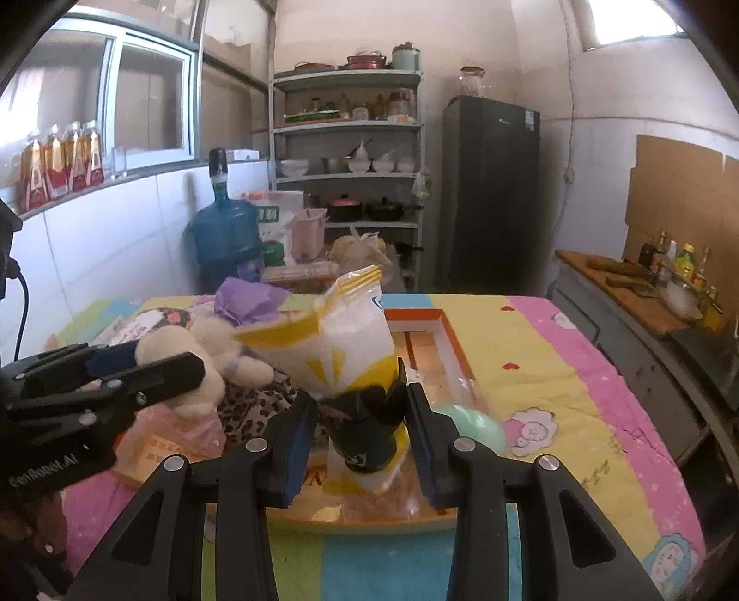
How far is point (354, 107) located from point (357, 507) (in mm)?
2234

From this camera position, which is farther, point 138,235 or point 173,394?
point 138,235

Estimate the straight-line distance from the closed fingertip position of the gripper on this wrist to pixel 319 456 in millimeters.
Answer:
81

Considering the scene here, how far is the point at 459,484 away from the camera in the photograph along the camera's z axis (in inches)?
2.60

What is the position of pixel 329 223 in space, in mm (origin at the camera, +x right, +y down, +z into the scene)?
(-221, -601, 1779)

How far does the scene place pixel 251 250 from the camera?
3.115 feet

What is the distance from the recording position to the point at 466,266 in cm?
175.7

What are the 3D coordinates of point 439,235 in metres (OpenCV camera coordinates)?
(0.562, -0.608, 2.019)

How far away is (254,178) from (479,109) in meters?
1.385

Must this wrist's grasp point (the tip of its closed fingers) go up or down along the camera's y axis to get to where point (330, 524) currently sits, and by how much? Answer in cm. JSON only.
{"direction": "down", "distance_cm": 7.2}

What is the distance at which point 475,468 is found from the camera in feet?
0.216

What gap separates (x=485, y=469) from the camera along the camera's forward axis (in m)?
0.065

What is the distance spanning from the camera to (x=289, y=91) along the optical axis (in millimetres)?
1559

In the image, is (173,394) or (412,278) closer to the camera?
(173,394)

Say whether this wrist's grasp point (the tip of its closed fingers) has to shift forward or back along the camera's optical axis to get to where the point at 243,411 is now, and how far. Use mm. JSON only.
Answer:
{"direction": "forward", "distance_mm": 36}

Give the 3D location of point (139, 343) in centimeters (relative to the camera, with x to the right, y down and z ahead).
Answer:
(-13.1, 1.6, 12.8)

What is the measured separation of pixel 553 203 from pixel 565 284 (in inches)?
41.82

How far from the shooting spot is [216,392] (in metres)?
0.126

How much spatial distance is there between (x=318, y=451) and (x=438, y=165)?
215.8 centimetres

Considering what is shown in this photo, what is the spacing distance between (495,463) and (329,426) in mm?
65

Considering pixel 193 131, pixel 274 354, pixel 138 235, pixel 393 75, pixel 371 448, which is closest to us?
pixel 274 354

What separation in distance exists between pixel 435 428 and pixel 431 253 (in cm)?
216.2

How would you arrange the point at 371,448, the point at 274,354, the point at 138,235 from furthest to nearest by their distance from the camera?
1. the point at 138,235
2. the point at 371,448
3. the point at 274,354

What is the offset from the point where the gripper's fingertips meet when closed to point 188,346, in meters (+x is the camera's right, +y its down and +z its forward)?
(-0.095, -0.020, 0.003)

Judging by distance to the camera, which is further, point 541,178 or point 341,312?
point 541,178

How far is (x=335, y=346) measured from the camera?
0.094 meters

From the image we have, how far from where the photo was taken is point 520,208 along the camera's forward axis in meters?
1.526
